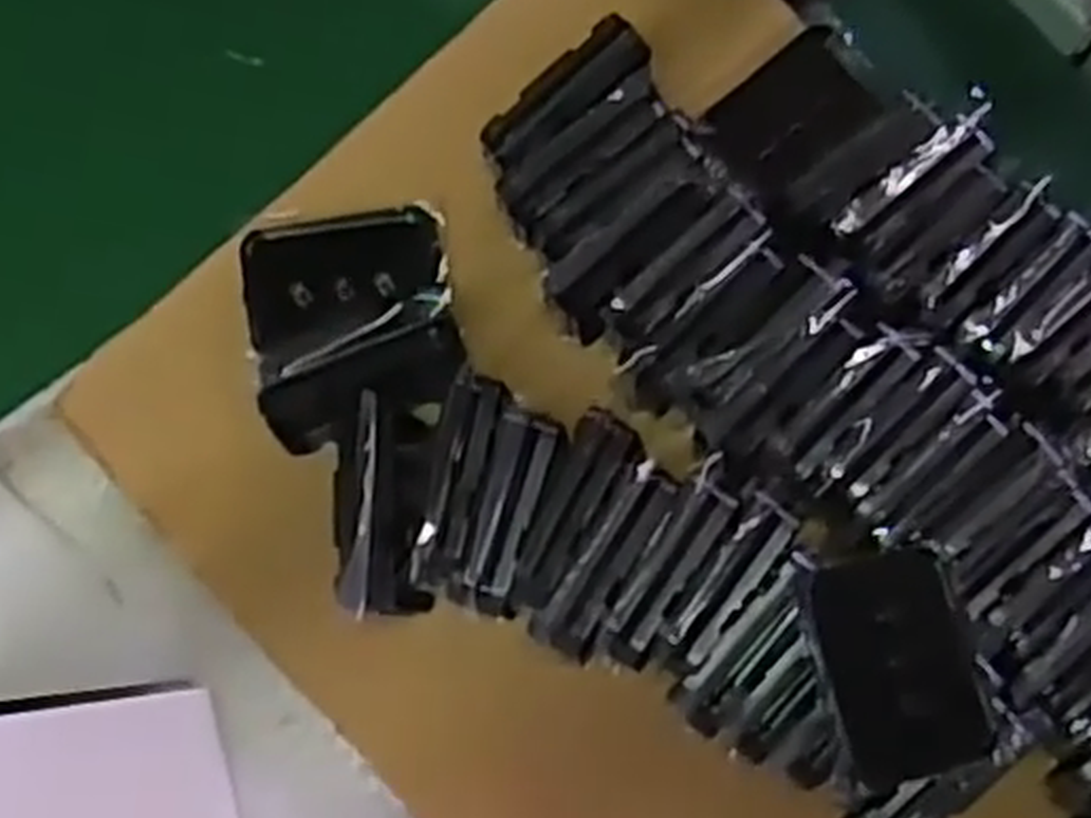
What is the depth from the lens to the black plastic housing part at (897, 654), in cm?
50.4
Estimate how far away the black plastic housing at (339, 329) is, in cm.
55.1
